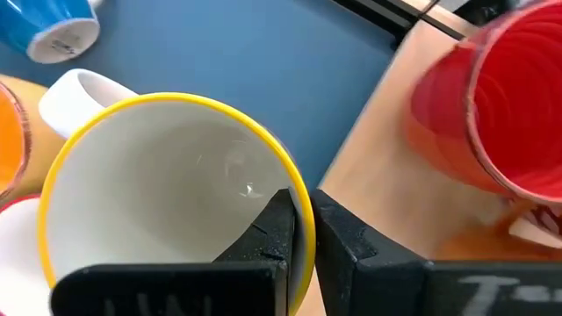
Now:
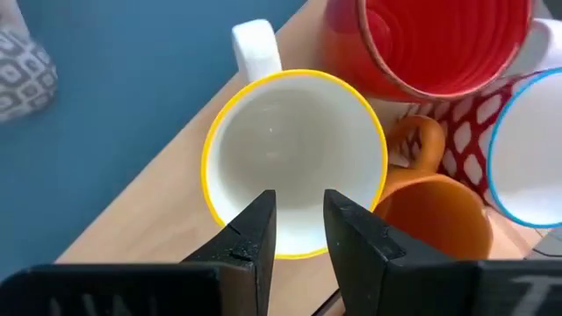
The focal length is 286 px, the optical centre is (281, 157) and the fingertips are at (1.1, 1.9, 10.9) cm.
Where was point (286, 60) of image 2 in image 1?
[367, 154]
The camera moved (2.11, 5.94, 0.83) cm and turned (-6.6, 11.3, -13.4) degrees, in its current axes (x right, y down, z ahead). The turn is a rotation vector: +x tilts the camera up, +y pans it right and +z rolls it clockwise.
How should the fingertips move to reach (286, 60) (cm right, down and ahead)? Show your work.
Match in image 1: (367, 154)
Lens distortion: small
Corrected for the turn = (367, 154) rotated by (6.6, -11.3, 13.4) degrees = (311, 135)
Shift in y = 135 − 60 = 75 px
Pixels from centre = 135 − 157 = -22 px
Depth = (focal length × move down − pixels from centre × move ahead) / shift = (286 × 5.94 − (-22) × 0.83) / 75 = (1698.84 − (-18.26)) / 75 = 1717.1 / 75 = 22.9 cm
Right of the camera ≈ 0.5 cm
Down from the camera ≈ -7.9 cm
From the fingertips = (right, down, depth) − fingertips = (0.5, -7.9, 22.9) − (1.1, 1.9, 10.9) = (-0.6, -9.8, 12.0) cm
If I closed now, would that point be between the fingertips? no
